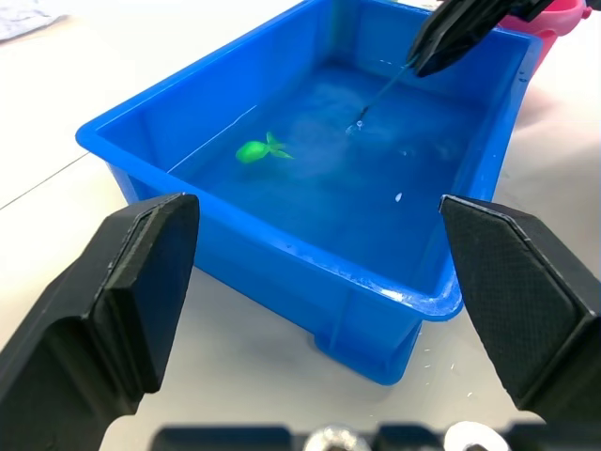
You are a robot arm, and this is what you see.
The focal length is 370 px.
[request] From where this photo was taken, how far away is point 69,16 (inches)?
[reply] 19.2 inches
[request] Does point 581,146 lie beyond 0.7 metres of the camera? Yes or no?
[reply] no
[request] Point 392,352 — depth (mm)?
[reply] 172 millimetres
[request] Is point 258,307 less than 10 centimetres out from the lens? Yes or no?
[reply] no
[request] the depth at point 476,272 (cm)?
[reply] 8.1 centimetres
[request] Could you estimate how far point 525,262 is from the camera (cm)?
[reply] 6.5 centimetres
